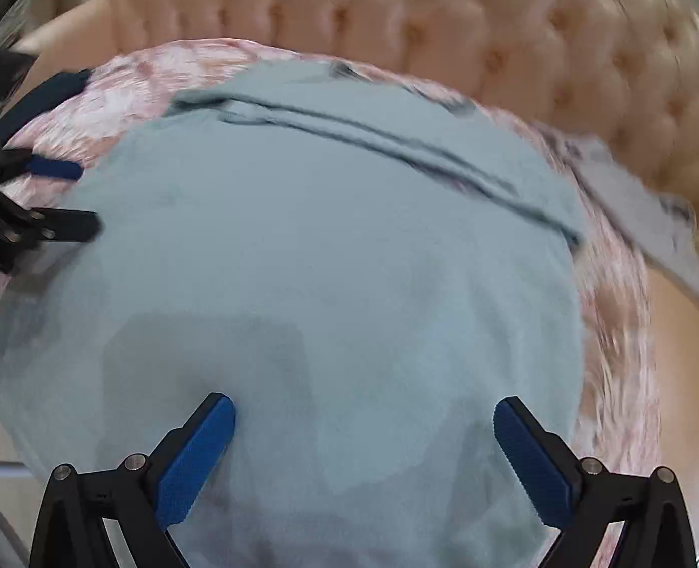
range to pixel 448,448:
0.11 metres
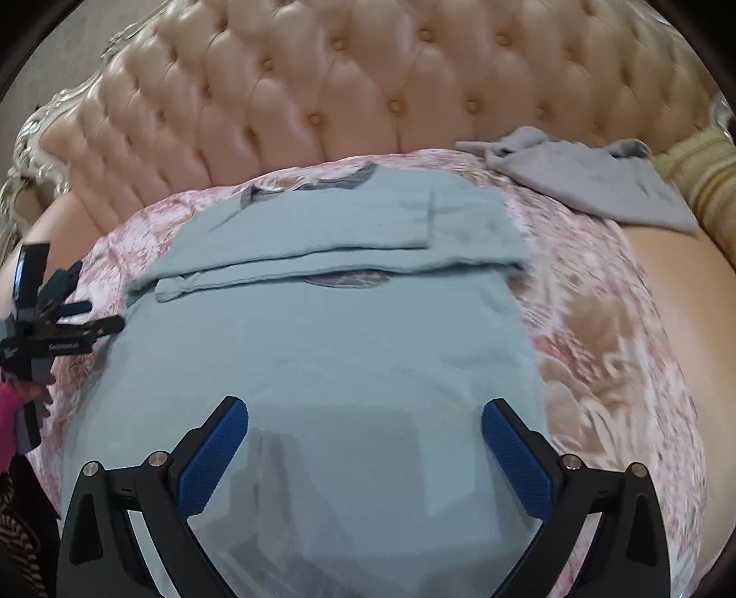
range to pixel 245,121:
0.40 metres
